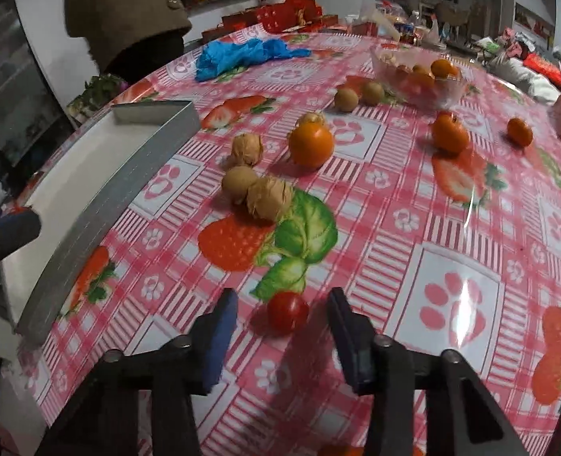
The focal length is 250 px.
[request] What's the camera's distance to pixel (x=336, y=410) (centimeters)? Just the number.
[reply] 9.4
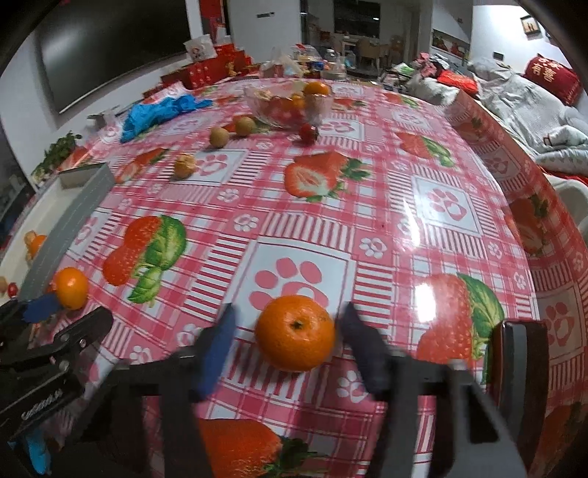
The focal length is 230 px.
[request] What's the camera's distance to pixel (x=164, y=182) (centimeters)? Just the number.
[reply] 22.1
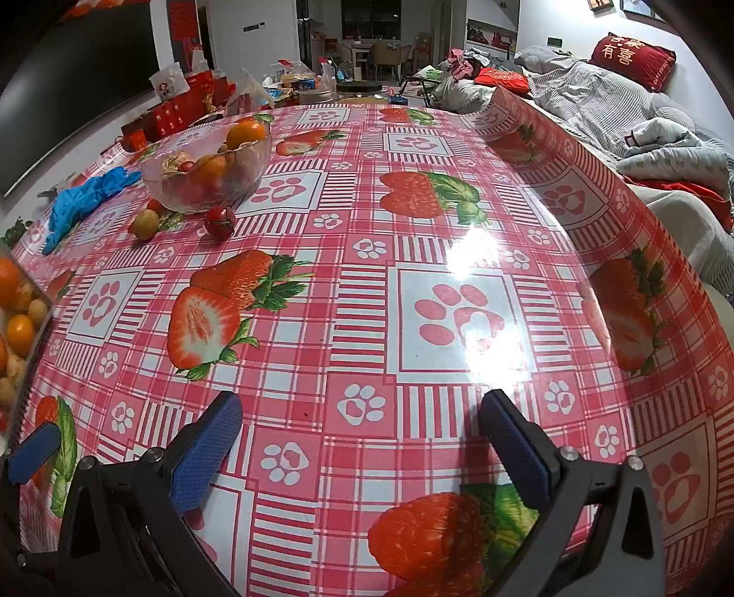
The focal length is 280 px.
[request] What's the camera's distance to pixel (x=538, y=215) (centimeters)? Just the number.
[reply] 19.5
